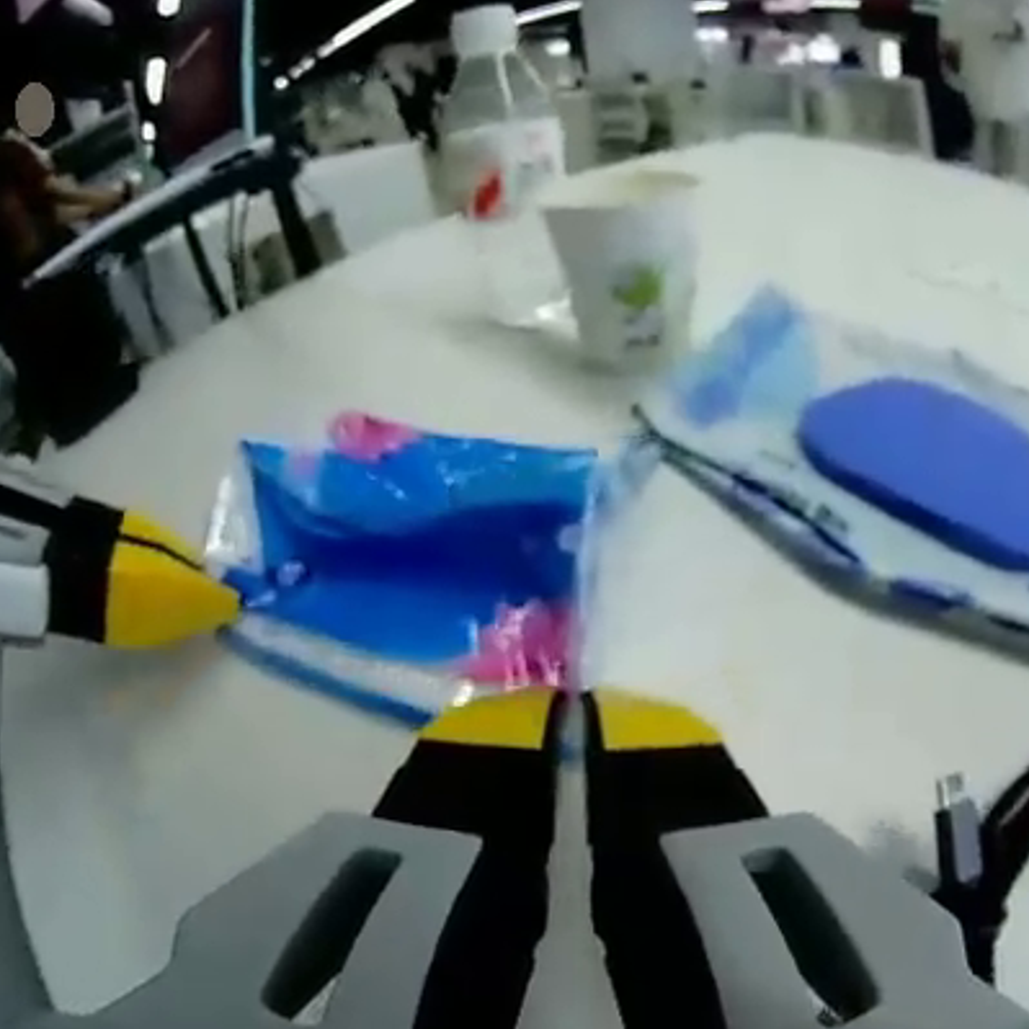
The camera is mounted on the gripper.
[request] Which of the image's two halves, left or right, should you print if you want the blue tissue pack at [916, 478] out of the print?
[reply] left
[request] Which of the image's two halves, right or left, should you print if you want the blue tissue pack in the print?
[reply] right
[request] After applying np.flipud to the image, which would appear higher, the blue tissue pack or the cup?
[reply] the blue tissue pack
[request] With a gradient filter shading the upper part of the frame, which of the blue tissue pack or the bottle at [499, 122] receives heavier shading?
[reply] the bottle
